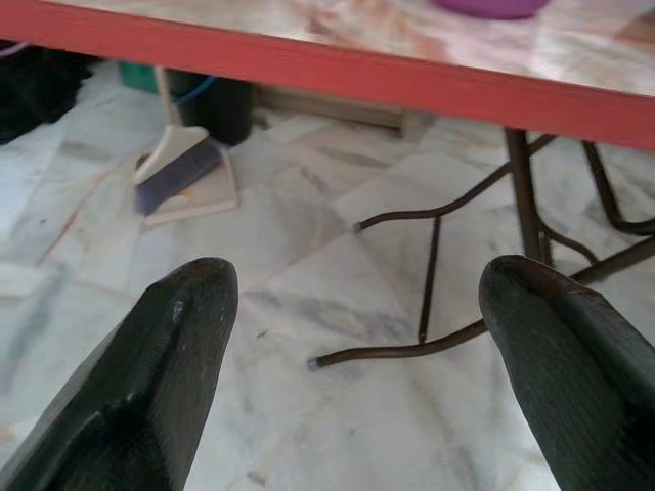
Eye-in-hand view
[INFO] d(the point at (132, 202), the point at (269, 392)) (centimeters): 70
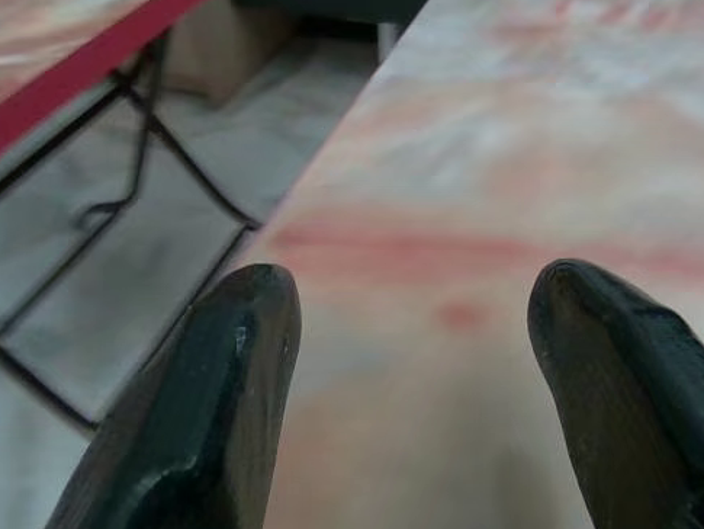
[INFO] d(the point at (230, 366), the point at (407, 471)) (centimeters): 4
